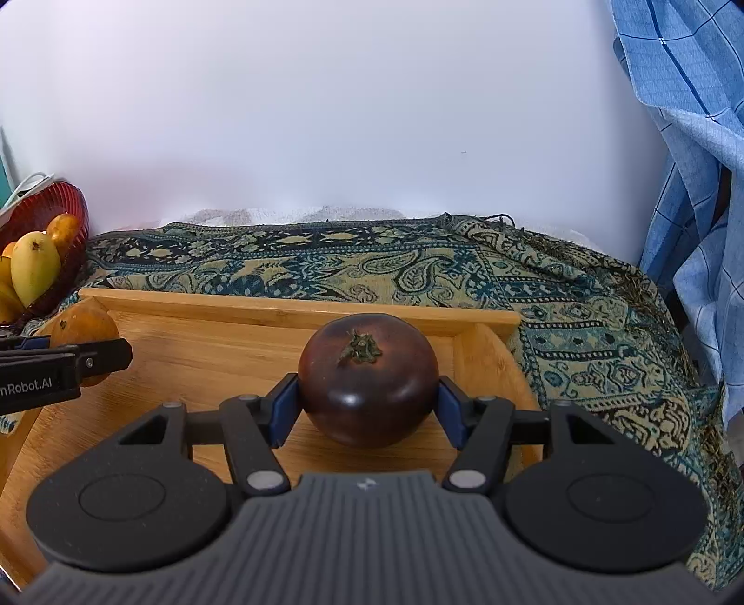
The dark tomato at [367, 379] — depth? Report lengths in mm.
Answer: Maybe 116 millimetres.
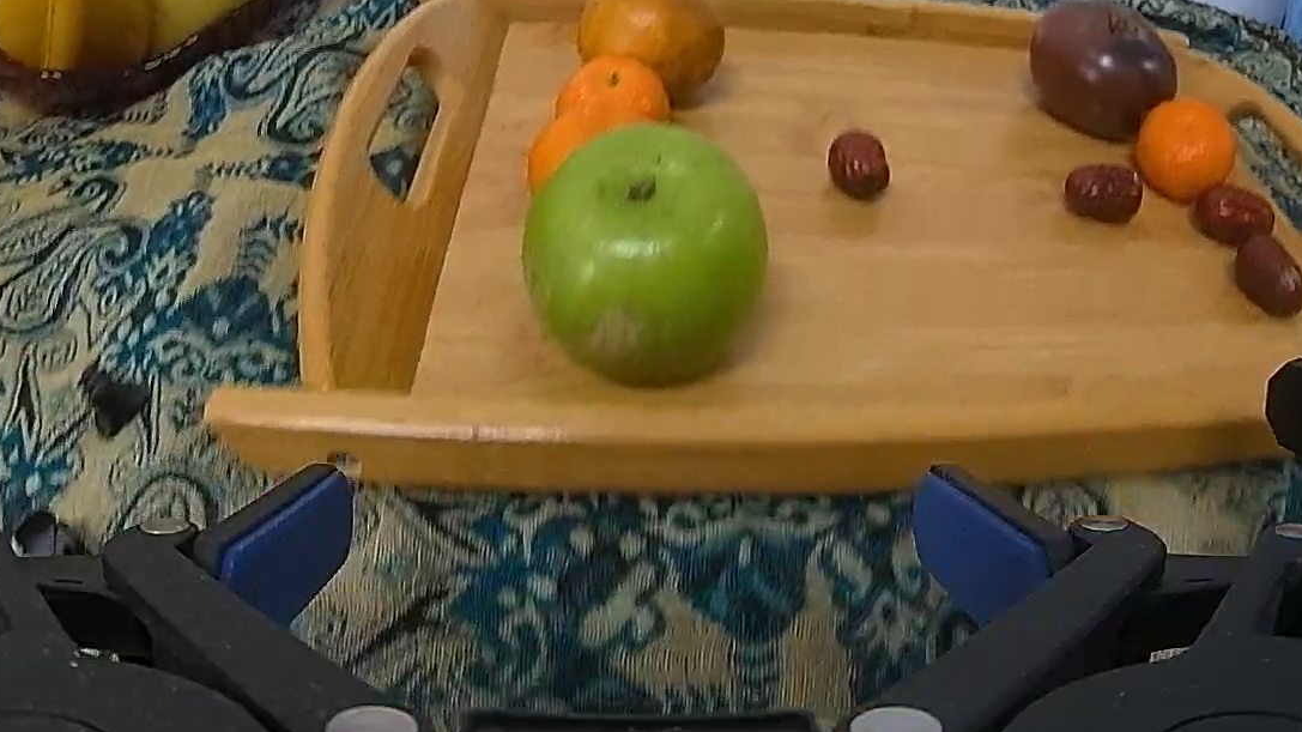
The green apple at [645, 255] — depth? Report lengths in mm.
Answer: Maybe 190 millimetres.
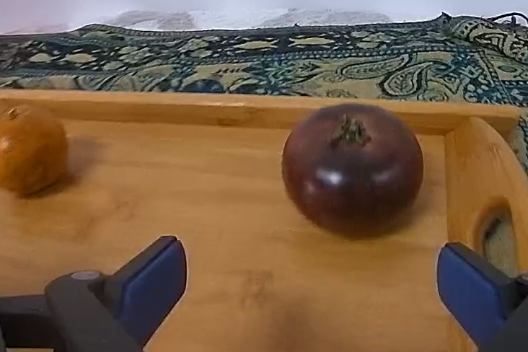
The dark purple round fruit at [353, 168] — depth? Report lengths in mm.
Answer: Maybe 227 millimetres.
